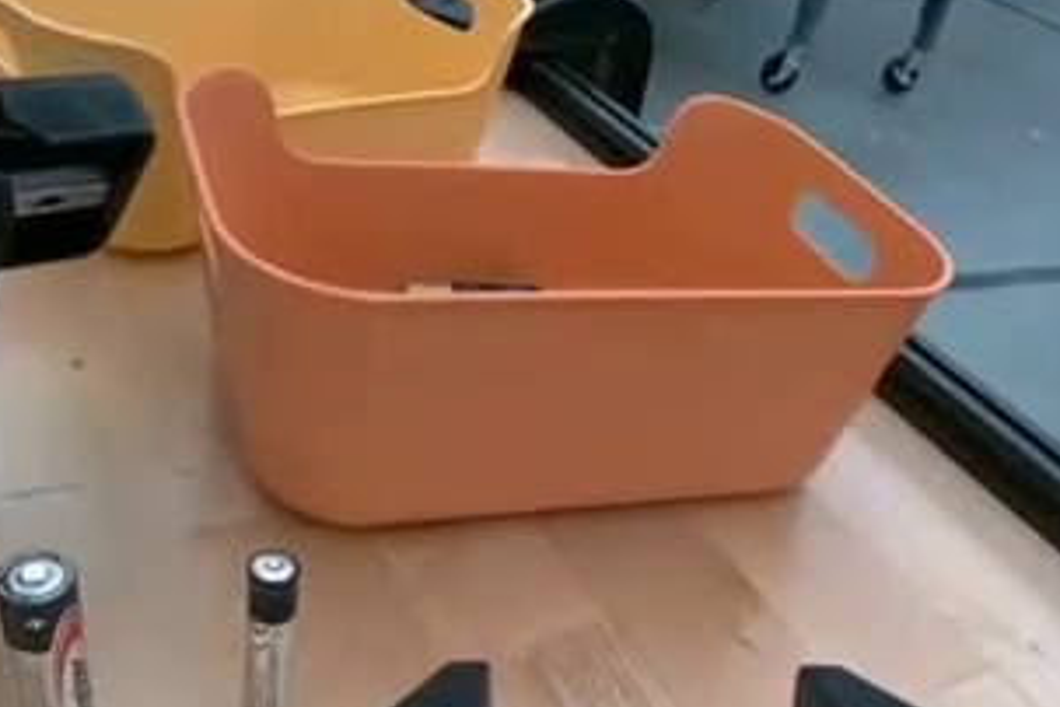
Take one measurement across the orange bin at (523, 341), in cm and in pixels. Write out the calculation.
Physical span ≈ 17.9 cm
Edge pixels: (212, 295), (907, 331)
Apparent span = √((907 − 212)² + (331 − 295)²) = 696 px
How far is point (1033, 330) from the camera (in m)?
2.564
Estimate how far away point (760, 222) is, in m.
0.389
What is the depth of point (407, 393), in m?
0.267
